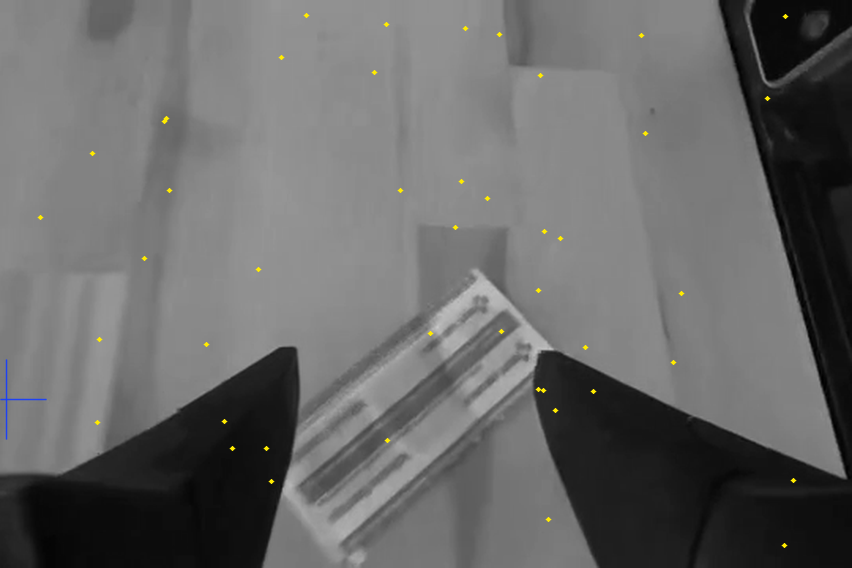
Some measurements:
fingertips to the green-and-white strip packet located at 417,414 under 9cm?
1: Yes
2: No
1

